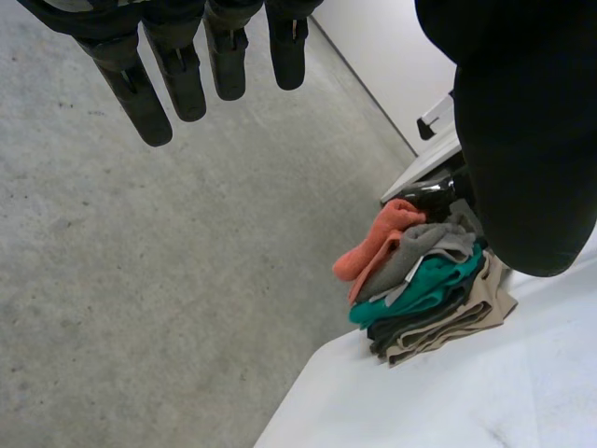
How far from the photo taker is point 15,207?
645 mm

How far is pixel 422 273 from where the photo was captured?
0.55 meters

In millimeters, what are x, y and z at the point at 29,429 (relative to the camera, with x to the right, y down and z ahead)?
(-380, 285, 511)

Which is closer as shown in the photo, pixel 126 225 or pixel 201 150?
pixel 126 225

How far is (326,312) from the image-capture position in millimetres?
1088

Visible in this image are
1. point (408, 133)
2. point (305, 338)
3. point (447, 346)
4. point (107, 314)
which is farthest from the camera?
point (408, 133)

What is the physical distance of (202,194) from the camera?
38.76 inches

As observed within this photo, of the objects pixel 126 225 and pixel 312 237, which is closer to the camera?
pixel 126 225

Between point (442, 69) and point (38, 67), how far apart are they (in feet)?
7.16

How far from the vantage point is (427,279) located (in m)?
0.55

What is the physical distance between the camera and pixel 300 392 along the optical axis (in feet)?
2.59

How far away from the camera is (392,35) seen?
236.1 cm

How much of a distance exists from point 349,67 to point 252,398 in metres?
2.38

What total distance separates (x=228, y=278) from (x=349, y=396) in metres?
0.41

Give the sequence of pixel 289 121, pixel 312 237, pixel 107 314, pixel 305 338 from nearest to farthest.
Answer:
pixel 107 314 < pixel 305 338 < pixel 312 237 < pixel 289 121

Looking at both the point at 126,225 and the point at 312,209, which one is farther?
the point at 312,209

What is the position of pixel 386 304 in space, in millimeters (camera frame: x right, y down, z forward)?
(143, 127, 599)

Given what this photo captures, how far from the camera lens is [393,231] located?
0.58 metres

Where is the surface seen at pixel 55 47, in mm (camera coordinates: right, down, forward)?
(-601, -444, 893)

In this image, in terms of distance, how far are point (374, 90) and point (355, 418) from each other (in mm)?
2378

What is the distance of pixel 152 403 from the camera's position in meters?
0.64

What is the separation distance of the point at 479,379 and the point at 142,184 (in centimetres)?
78.0

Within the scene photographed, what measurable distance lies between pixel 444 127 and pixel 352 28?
0.98 m
